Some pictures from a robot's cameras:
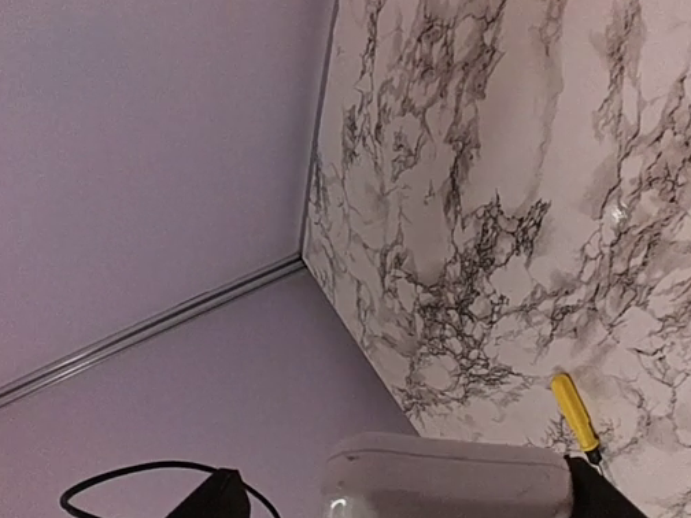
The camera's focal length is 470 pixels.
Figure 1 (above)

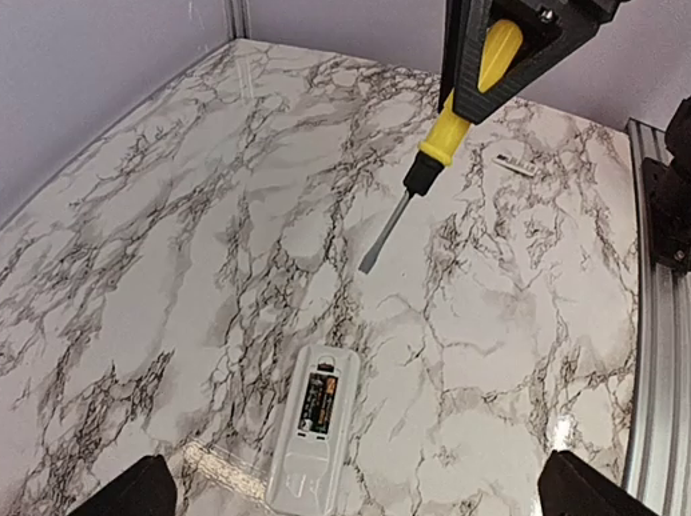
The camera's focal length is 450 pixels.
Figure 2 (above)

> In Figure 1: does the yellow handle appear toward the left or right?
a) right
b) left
a) right
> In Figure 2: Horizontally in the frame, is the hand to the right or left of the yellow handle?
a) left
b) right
a) left
